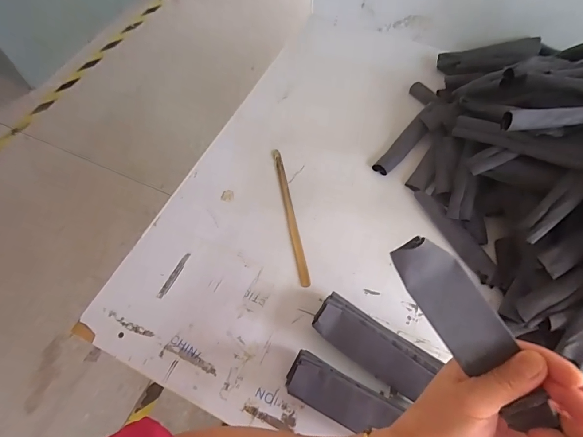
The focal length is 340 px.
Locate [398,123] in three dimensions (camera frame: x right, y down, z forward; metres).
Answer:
(0.217, -0.193, 0.693)

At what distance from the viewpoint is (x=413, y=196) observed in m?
0.601

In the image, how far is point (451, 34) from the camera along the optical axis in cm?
79.7

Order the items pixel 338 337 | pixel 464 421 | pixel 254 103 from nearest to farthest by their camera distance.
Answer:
pixel 464 421 < pixel 338 337 < pixel 254 103

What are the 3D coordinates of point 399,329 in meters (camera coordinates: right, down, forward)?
(0.158, 0.162, 0.500)

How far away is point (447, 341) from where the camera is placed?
26.2 centimetres

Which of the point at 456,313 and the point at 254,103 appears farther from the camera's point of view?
the point at 254,103

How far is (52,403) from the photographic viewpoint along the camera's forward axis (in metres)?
1.147

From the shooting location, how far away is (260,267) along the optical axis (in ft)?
1.782

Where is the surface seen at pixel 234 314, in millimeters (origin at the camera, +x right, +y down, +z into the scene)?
(-85, 143, 509)

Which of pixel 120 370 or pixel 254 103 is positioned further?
pixel 120 370

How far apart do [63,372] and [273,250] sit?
1.101 m

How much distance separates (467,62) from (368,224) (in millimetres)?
432

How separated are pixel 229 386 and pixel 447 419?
30.8 cm

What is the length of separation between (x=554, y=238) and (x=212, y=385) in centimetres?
51.4

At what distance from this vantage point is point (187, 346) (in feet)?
1.605

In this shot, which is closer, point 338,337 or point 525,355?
point 525,355

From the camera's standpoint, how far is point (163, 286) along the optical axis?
536 mm

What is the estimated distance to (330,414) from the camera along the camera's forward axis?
40.6 centimetres

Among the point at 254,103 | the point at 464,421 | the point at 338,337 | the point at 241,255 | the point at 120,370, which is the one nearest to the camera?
the point at 464,421

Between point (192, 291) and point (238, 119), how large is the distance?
0.352 meters

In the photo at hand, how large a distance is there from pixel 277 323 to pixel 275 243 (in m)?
0.127

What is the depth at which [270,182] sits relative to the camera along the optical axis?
624 millimetres
